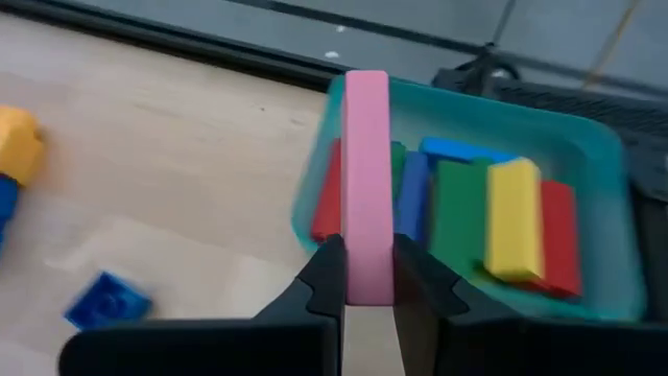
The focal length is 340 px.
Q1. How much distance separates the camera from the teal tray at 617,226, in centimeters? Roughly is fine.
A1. It's roughly 20 centimeters from the lens.

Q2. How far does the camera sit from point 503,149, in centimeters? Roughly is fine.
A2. The camera is 25 centimeters from point 503,149.

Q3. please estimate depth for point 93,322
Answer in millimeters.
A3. That's 198 millimeters.

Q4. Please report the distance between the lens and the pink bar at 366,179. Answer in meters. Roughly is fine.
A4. 0.10 meters or so.

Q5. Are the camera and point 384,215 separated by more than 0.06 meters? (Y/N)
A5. Y.

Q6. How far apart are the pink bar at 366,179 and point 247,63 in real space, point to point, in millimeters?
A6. That's roughly 238 millimeters.

